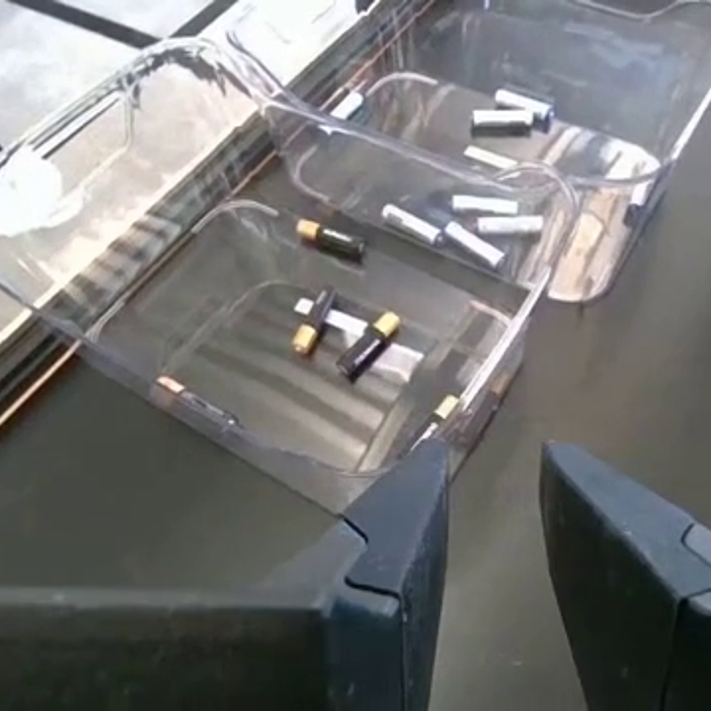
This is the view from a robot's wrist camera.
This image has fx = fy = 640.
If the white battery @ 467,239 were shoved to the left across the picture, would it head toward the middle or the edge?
the middle

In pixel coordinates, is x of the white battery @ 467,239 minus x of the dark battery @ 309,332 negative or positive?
positive

